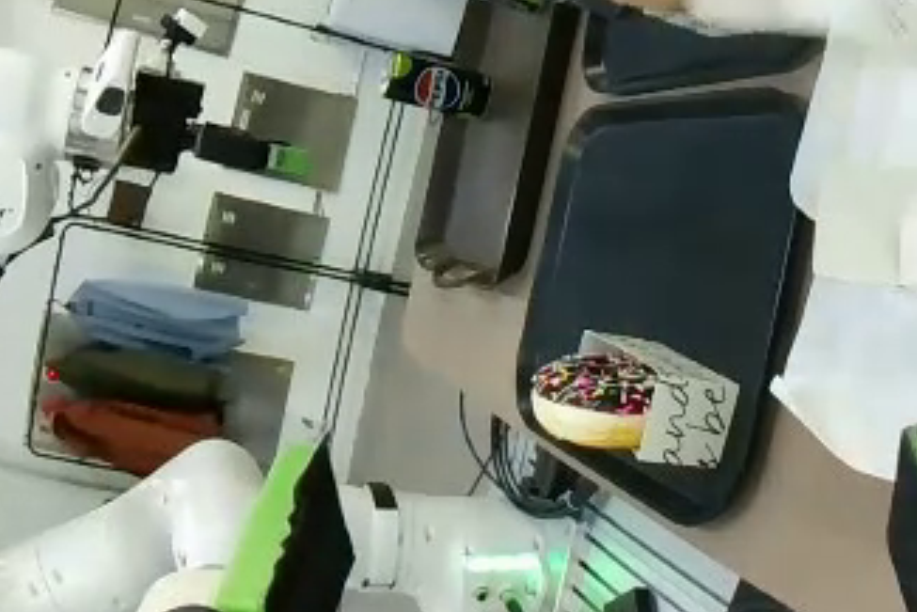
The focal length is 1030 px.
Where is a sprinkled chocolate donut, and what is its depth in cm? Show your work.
Pixel: (593, 396)
Endpoints: (592, 356), (592, 447)
Apparent span = 447 − 356 = 91 px
Actual span ≈ 5.0 cm
Distance from the camera = focal length × actual span ÷ apparent span = 1030 × 5.0 ÷ 91 = 56.6 cm
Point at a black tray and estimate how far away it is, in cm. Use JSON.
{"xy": [675, 232], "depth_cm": 64.6}
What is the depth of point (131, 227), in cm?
382.3
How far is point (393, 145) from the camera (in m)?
4.15
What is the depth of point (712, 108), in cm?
63.6
